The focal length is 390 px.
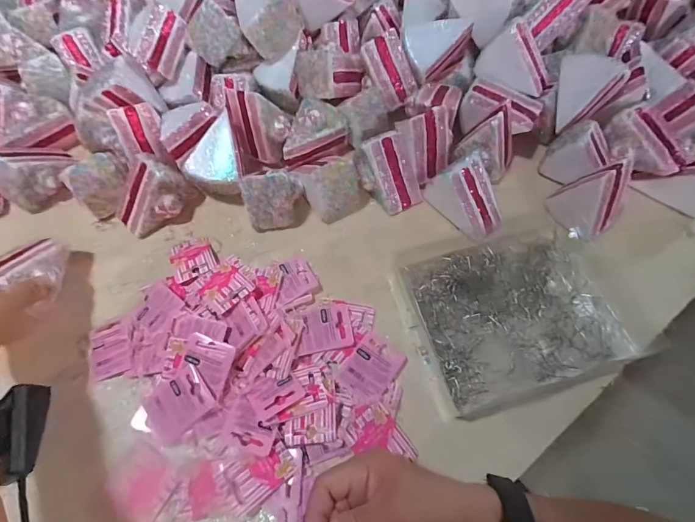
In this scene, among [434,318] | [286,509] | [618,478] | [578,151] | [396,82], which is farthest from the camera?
[618,478]

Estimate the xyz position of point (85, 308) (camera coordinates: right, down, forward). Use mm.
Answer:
(-288, 52, 432)

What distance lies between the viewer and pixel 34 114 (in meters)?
0.497

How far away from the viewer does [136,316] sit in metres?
0.407

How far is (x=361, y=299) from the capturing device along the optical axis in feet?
1.477

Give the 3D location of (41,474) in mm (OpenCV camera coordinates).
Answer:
(-280, 195, 360)

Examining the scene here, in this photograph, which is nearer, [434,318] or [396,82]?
[434,318]

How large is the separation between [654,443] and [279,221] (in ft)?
4.590

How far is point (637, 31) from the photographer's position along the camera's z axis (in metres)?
0.595

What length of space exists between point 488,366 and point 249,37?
19.03 inches

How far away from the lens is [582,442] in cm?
129.9

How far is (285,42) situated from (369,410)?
0.469 metres

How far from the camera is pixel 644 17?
23.35 inches

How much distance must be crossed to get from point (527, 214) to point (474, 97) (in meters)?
0.165

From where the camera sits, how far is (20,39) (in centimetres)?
55.9

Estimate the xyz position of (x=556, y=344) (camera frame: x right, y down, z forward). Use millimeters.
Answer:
(224, 90, 421)

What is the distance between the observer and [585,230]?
1.511 ft

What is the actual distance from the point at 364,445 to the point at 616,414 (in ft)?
4.111

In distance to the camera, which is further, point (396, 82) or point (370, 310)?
point (396, 82)

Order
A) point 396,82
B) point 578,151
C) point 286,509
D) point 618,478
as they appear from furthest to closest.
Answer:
point 618,478 → point 396,82 → point 578,151 → point 286,509

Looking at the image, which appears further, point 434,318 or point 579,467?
point 579,467

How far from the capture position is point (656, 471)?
121.6cm
